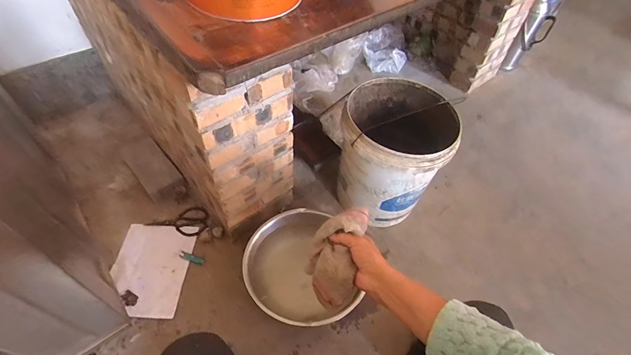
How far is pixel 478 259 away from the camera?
42.63 inches

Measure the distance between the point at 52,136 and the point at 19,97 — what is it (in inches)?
5.78

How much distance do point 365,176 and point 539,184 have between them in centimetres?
75.7

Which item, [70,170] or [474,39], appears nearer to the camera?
[70,170]

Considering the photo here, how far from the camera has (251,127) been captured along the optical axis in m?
0.756

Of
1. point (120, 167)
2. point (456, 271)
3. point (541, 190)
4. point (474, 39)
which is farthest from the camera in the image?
point (474, 39)

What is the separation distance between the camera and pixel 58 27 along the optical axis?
1.076 m

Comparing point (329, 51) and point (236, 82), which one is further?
point (329, 51)

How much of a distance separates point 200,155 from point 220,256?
32.2 centimetres

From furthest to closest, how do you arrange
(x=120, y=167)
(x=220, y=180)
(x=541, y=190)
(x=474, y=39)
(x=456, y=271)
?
(x=474, y=39) → (x=541, y=190) → (x=120, y=167) → (x=456, y=271) → (x=220, y=180)

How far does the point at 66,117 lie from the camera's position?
3.988ft

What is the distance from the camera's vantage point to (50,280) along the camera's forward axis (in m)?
0.540

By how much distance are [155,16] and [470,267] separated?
1.042 meters

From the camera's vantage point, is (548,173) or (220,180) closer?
(220,180)

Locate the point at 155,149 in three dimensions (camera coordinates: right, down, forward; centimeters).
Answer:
(-50.6, -8.9, 107.9)

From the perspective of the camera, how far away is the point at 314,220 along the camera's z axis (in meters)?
0.963

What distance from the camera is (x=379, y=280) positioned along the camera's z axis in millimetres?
489

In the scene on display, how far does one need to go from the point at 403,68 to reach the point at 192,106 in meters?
1.206

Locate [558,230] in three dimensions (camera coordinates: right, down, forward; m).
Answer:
(0.853, 0.186, 1.178)

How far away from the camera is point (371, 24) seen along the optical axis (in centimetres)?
68.0

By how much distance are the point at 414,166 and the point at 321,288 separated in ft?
1.311

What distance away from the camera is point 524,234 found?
1.178m

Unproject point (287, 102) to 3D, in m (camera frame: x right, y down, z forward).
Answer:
(-0.066, -0.174, 0.788)
